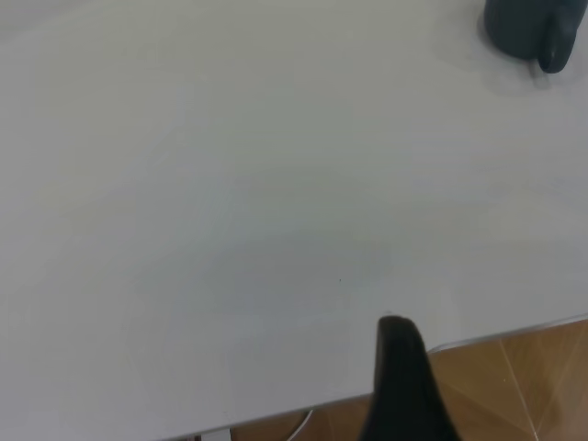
At which pixel can you see the cup, and how far away, in m? Answer: (534, 28), 0.490 m
between the point at (473, 157) and the point at (537, 367) which is further from camera Answer: the point at (537, 367)
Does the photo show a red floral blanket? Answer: nope
